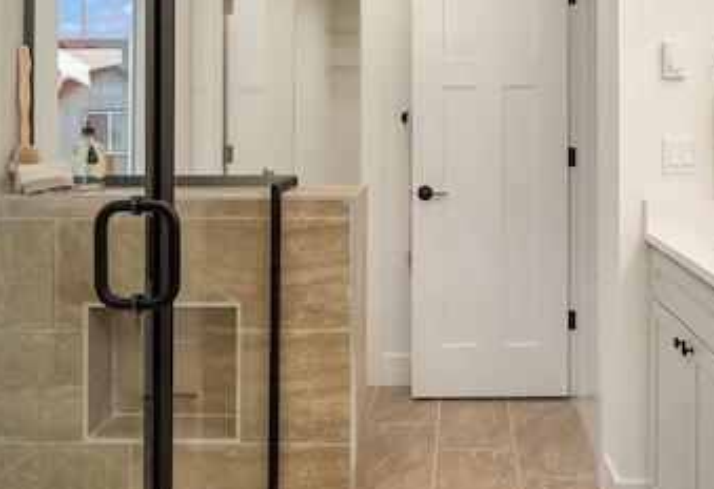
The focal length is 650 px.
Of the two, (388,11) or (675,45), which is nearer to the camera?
(675,45)

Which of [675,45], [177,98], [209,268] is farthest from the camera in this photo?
[675,45]

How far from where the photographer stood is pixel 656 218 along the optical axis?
6.55 feet

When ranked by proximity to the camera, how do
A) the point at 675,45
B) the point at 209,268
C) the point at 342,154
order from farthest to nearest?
the point at 342,154, the point at 675,45, the point at 209,268

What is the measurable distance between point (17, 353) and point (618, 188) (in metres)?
1.68

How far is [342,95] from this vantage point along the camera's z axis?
193 inches

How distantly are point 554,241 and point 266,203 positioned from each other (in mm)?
1699

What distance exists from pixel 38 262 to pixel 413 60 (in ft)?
6.49

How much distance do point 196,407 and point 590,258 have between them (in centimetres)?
203

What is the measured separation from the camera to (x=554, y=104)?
2.88 m

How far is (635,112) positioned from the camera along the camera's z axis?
1.98m

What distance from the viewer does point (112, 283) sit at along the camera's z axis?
4.27 feet

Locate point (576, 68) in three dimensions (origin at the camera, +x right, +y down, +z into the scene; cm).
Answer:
(103, -83, 286)

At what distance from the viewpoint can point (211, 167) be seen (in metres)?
1.53

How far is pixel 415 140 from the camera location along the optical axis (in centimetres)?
299

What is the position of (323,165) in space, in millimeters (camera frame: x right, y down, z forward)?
(-227, -600, 4856)

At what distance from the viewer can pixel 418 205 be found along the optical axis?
303cm

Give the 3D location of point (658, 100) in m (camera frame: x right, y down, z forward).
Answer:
(0.99, -0.47, 1.97)

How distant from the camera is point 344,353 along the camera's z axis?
1.81 meters

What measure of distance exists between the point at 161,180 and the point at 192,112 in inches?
8.5

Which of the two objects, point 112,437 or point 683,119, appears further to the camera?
point 683,119

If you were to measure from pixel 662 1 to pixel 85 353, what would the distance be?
1894mm

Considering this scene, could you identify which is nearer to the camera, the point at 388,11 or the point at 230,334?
the point at 230,334
